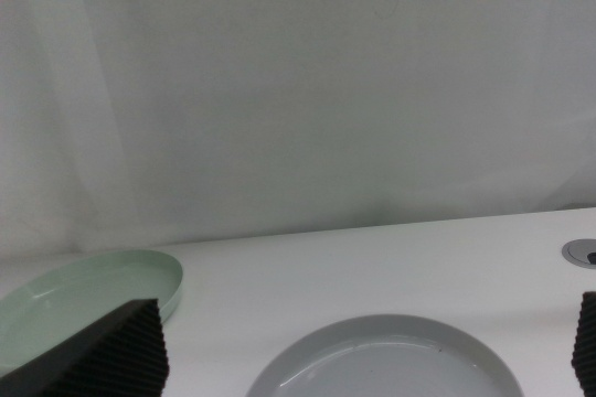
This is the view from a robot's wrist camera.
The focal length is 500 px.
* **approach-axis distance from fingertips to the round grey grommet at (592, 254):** 35 centimeters
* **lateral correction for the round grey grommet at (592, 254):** right
